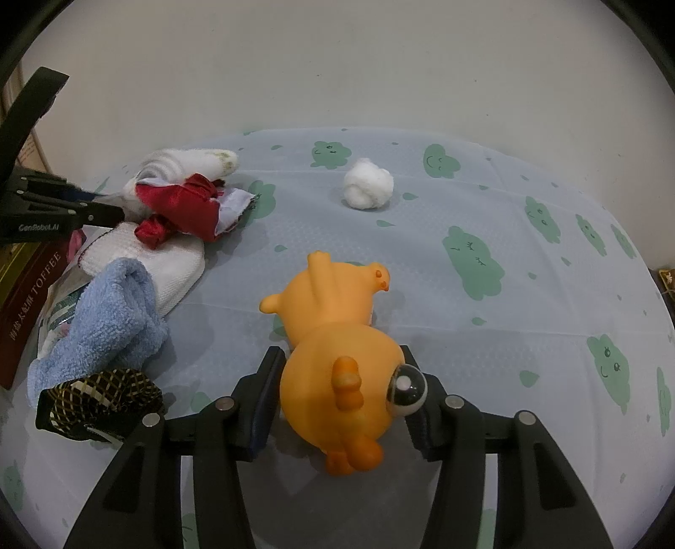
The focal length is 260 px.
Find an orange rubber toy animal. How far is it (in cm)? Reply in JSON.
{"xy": [338, 338], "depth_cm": 8.9}
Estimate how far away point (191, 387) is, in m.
0.120
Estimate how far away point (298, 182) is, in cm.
22.6
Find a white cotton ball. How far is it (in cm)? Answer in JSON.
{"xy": [368, 189], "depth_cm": 18.9}
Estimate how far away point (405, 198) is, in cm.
20.9
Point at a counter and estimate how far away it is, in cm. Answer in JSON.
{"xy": [485, 203], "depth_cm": 20.6}
